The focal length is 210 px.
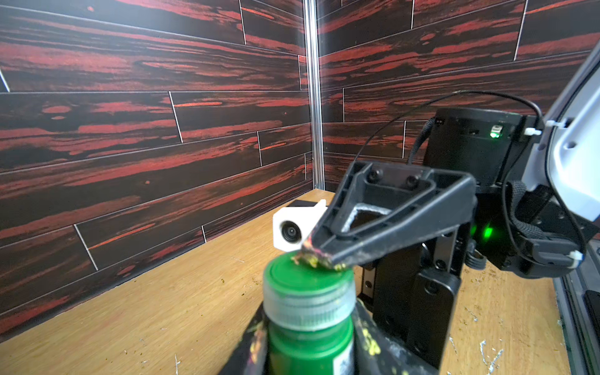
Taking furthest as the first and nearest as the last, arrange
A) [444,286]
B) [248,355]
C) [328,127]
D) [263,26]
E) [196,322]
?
[328,127], [263,26], [196,322], [444,286], [248,355]

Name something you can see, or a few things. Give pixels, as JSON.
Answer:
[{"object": "green lid", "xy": [308, 282]}]

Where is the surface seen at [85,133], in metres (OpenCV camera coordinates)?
(-0.398, -0.093, 0.404)

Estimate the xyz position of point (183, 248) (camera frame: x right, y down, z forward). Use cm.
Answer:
(-31.7, 15.7, 58.5)

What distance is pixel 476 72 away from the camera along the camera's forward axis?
0.499m

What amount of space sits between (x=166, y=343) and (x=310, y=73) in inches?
32.58

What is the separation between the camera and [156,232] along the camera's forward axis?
527 millimetres

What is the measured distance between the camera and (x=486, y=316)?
32.2 centimetres

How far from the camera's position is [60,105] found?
1.234ft

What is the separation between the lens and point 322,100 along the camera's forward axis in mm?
832

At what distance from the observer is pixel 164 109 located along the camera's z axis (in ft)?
1.593

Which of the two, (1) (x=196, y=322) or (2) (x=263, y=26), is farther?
(2) (x=263, y=26)

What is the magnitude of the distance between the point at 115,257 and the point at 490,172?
657mm

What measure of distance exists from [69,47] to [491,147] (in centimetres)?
60.2

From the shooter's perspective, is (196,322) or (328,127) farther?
(328,127)

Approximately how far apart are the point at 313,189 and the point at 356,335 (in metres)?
0.884

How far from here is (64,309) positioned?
0.433 m

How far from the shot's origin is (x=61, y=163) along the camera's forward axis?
392 mm
